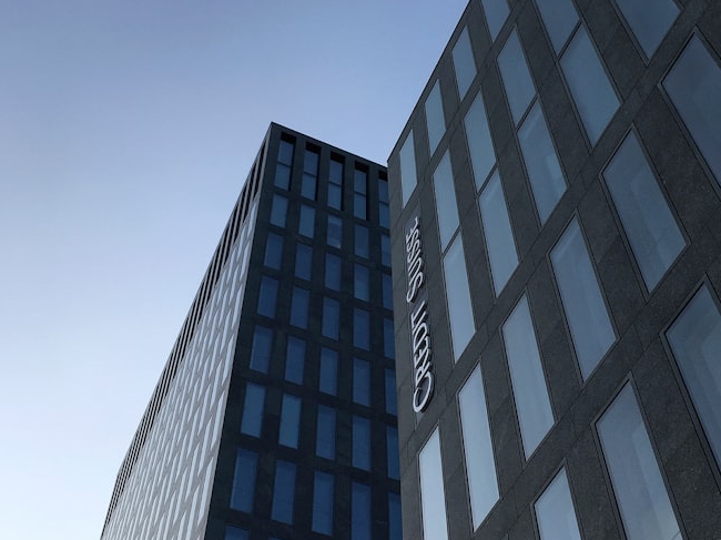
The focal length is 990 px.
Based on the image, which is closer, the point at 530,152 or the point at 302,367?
the point at 530,152

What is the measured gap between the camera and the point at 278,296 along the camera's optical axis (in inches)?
2679

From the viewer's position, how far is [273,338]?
64.5 meters

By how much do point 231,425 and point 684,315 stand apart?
4485 cm

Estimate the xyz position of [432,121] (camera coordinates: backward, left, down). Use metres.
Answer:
(-33.36, -2.42, -5.00)

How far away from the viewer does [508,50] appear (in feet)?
91.9

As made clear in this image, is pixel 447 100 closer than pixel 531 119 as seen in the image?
No

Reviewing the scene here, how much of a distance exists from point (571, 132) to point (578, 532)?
30.6ft

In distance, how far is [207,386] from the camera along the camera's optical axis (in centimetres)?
6798

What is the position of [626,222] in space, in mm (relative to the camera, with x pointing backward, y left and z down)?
(-18332, -4984, -898)

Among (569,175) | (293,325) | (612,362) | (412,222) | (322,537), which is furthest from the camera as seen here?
(293,325)

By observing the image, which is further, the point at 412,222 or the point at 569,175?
the point at 412,222

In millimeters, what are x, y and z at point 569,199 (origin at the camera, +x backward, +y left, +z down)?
(-20961, -4468, -1519)

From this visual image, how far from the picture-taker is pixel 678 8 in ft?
62.0

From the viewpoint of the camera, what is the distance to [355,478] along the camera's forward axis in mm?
58014

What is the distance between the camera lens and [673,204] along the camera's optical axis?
16822 millimetres

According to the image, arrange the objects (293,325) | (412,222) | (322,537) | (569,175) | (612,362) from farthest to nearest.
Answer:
(293,325) → (322,537) → (412,222) → (569,175) → (612,362)

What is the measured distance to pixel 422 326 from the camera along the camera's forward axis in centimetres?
2786

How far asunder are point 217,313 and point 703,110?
61044 millimetres

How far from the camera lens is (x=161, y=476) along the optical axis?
246 feet

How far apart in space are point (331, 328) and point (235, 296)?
7.59 metres

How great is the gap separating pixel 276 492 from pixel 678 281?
139 ft

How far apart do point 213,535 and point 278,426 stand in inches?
353
